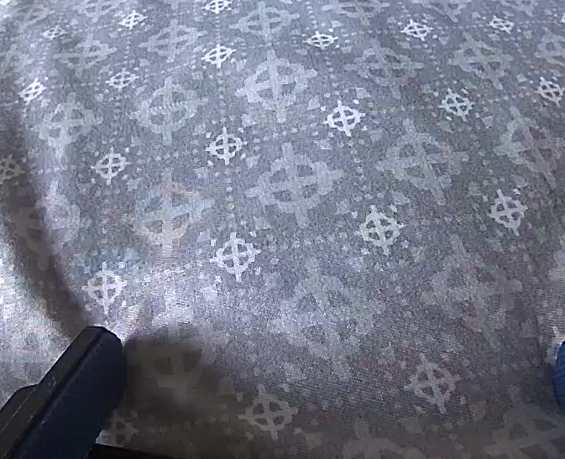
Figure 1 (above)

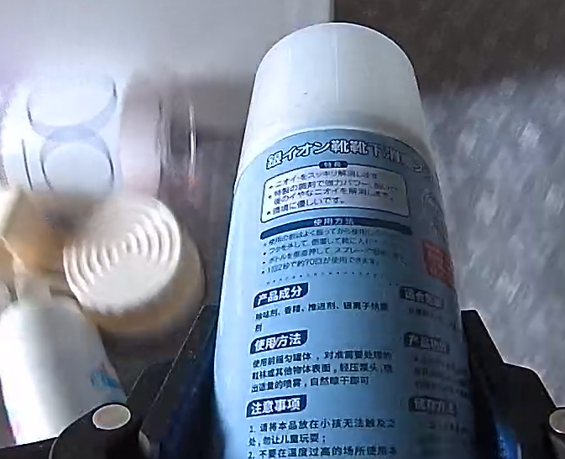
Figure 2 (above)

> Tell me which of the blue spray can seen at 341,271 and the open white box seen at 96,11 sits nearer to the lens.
I'd say the blue spray can.
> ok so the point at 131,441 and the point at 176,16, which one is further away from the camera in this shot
The point at 176,16 sits farther back.
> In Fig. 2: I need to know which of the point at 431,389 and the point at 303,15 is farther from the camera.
Probably the point at 303,15.
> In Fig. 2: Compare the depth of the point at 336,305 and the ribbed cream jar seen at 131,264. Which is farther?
That would be the ribbed cream jar seen at 131,264.
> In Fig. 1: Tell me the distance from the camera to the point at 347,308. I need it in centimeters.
Roughly 11.2 cm from the viewpoint.
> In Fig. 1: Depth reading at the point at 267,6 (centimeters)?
The depth is 18.3 cm.
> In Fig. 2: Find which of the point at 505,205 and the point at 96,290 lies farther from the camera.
That's the point at 505,205.
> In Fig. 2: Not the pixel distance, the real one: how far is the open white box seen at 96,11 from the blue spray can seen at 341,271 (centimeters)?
It's about 18.6 cm.
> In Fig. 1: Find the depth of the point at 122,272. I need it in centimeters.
Its depth is about 12.1 cm.
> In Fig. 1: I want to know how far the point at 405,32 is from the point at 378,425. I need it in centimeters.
13.1 cm or so.
